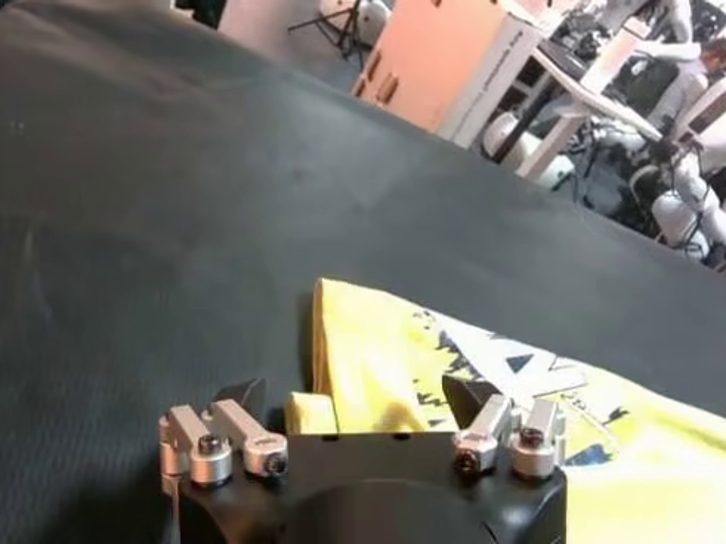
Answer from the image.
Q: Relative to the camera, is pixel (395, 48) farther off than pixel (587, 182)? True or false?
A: false
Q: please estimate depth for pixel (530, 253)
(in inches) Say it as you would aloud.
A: nineteen inches
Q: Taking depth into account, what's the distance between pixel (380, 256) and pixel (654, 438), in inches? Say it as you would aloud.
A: eight inches
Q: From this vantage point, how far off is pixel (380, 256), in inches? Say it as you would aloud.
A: fourteen inches
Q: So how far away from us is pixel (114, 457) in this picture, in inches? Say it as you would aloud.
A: seven inches
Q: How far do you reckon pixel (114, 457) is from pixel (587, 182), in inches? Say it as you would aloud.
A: one hundred sixty-one inches
